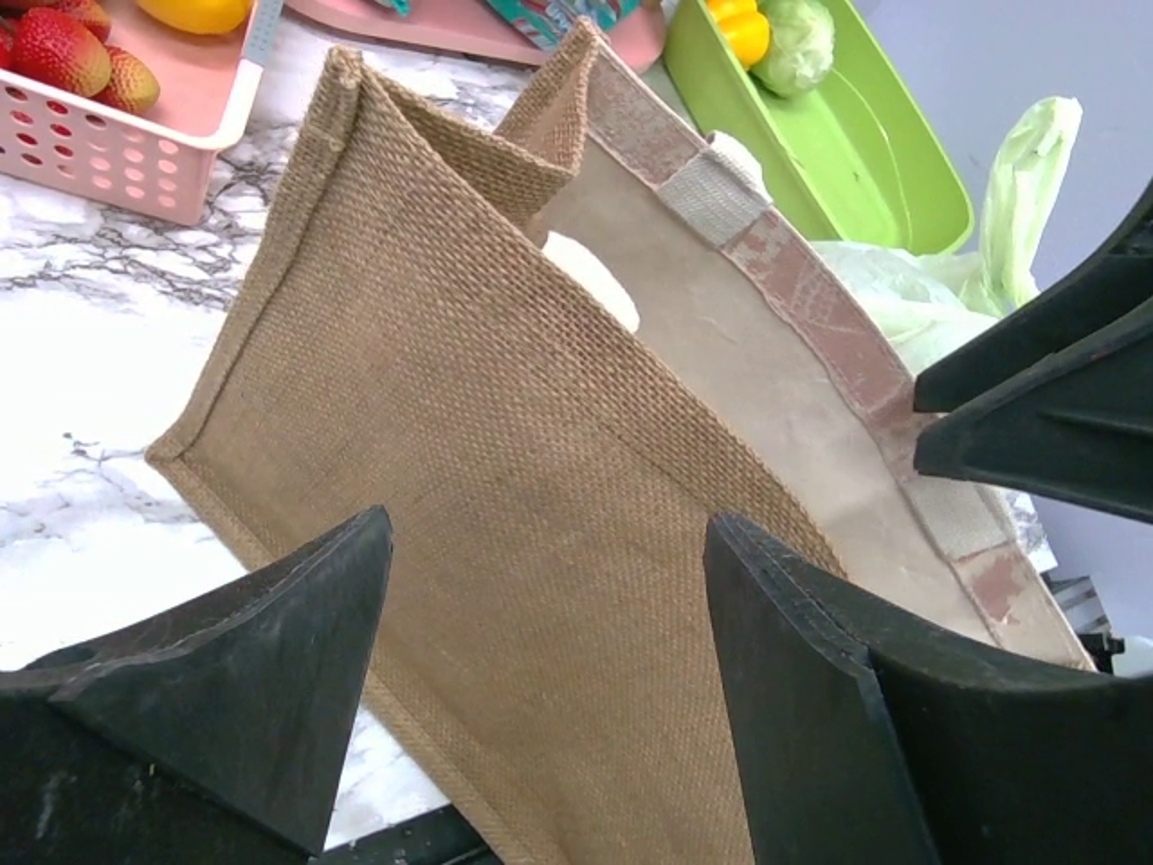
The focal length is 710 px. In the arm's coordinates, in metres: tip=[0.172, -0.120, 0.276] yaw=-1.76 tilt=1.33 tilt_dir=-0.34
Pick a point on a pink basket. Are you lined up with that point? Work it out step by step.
Pink basket: at (65, 143)
Spot straight below the gripper: (312, 658)
Offset right in the picture ≈ -0.157 m
Offset up in the picture ≈ 0.225 m
Picture right, in the arm's axes = (cos(yaw), sin(yaw)) = (cos(-1.76), sin(-1.76)) = (-0.188, -0.982)
Picture up, in the arm's axes = (-sin(yaw), cos(yaw)) = (0.982, -0.188)
Move = offset right × picture right + offset up × picture up = -0.157 × (-0.188, -0.982) + 0.225 × (0.982, -0.188) = (0.250, 0.112) m
Target = tip + move = (0.172, -0.120) + (0.250, 0.112) = (0.422, -0.008) m
Distance to move = √(0.250² + 0.112²) = 0.274 m
Lined up (within 0.02 m)? 0.274 ≥ 0.02, so no
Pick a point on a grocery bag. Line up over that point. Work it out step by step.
Grocery bag: at (406, 361)
Spot straight below the gripper: (312, 658)
Offset right in the picture ≈ -0.019 m (measured parallel to the ground, though from here the point appears right of the landing spot)
Offset up in the picture ≈ 0.067 m
Picture right, in the arm's axes = (cos(yaw), sin(yaw)) = (cos(-1.76), sin(-1.76)) = (-0.188, -0.982)
Picture up, in the arm's axes = (-sin(yaw), cos(yaw)) = (0.982, -0.188)
Move = offset right × picture right + offset up × picture up = -0.019 × (-0.188, -0.982) + 0.067 × (0.982, -0.188) = (0.069, 0.006) m
Target = tip + move = (0.172, -0.120) + (0.069, 0.006) = (0.241, -0.114) m
Distance to move = √(0.069² + 0.006²) = 0.069 m
Lined up before moving (within 0.02 m)? 0.069 ≥ 0.02, so no
